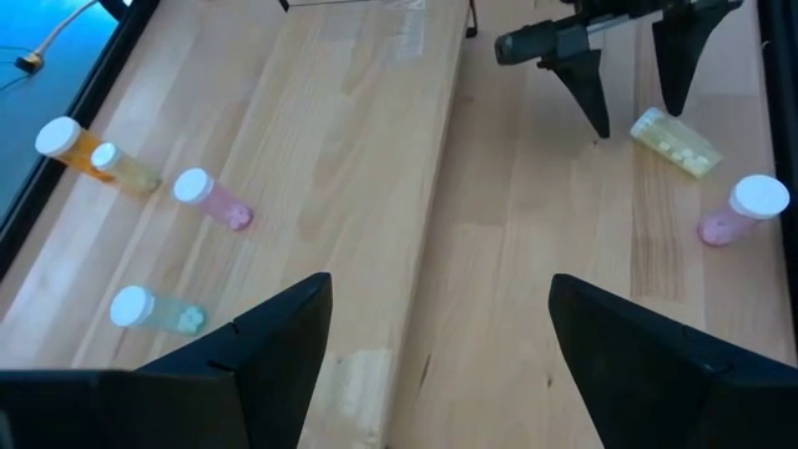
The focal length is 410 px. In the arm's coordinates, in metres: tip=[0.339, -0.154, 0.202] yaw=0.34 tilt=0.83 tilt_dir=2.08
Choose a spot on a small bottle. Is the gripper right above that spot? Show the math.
Small bottle: at (761, 195)
Spot straight below the gripper: (470, 382)
Gap right in the picture ≈ 0.182 m
Gap up in the picture ≈ 0.094 m
Picture right, in the arm's axes = (cos(yaw), sin(yaw)) = (cos(0.34), sin(0.34)) = (0.943, 0.333)
Picture up, in the arm's axes = (-sin(yaw), cos(yaw)) = (-0.333, 0.943)
Move = gap right × picture right + gap up × picture up = 0.182 × (0.943, 0.333) + 0.094 × (-0.333, 0.943) = (0.140, 0.149) m
Goal = tip + move = (0.339, -0.154) + (0.140, 0.149) = (0.479, -0.005) m
Length of the move = √(0.140² + 0.149²) = 0.204 m
Lined up (within 0.02 m)? 0.204 ≥ 0.02, so no
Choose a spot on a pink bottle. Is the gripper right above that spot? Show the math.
Pink bottle: at (197, 191)
Spot straight below the gripper: (470, 382)
Gap right in the picture ≈ -0.177 m
Gap up in the picture ≈ 0.119 m
Picture right, in the arm's axes = (cos(yaw), sin(yaw)) = (cos(0.34), sin(0.34)) = (0.943, 0.333)
Picture up, in the arm's axes = (-sin(yaw), cos(yaw)) = (-0.333, 0.943)
Move = gap right × picture right + gap up × picture up = -0.177 × (0.943, 0.333) + 0.119 × (-0.333, 0.943) = (-0.207, 0.053) m
Goal = tip + move = (0.339, -0.154) + (-0.207, 0.053) = (0.132, -0.101) m
Length of the move = √((-0.207)² + 0.053²) = 0.214 m
Lined up (within 0.02 m)? 0.214 ≥ 0.02, so no
